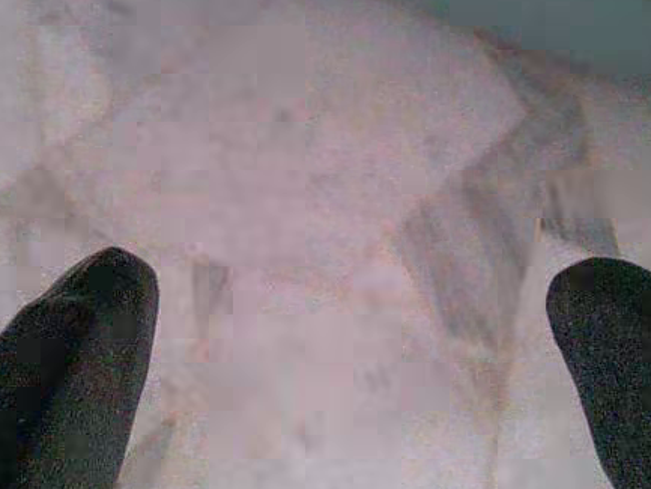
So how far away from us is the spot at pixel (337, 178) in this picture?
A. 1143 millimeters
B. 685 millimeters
B
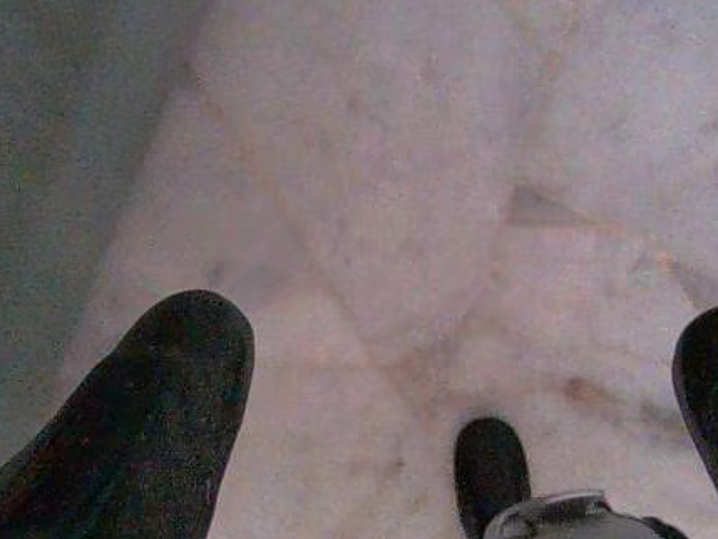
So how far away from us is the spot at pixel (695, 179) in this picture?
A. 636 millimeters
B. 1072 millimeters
A
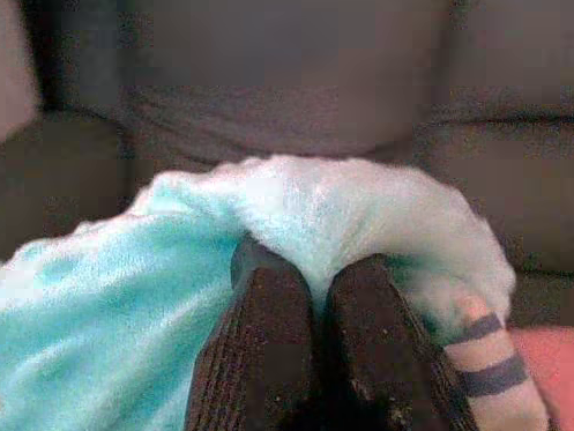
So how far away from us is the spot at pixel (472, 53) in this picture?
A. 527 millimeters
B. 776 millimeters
B
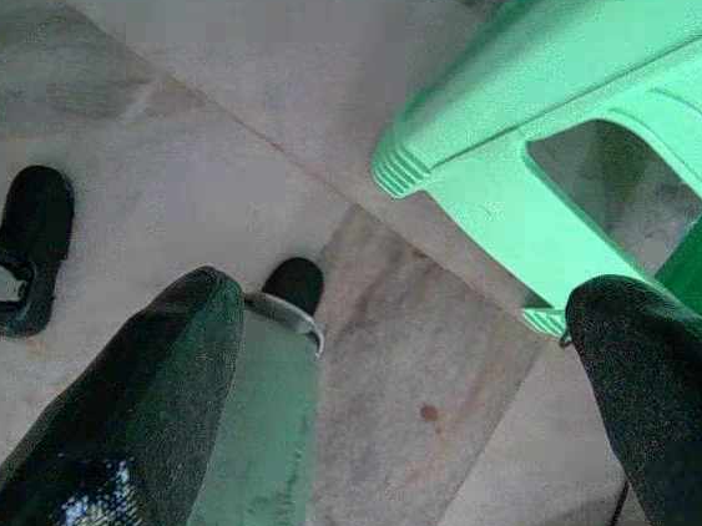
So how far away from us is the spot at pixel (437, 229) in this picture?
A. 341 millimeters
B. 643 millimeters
B
